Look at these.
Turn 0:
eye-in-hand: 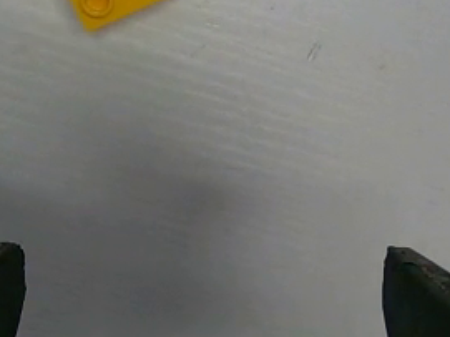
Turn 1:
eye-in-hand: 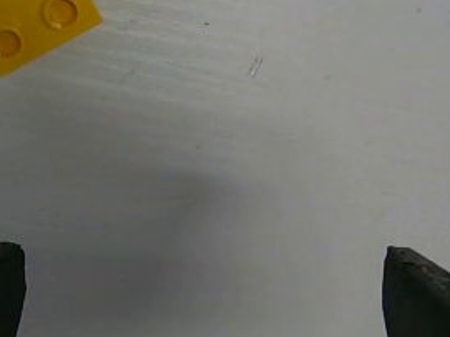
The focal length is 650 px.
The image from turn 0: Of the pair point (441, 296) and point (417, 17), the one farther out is point (417, 17).
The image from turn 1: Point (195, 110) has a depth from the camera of 0.206 meters.
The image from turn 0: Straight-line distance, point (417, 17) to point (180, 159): 0.097 meters.
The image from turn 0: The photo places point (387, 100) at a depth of 0.237 meters.
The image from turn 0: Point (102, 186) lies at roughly 0.234 meters from the camera.
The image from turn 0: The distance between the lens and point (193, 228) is 0.243 meters.
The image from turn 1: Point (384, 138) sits 0.230 meters from the camera.
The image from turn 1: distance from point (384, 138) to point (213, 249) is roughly 0.072 meters
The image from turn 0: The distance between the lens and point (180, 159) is 0.234 meters.
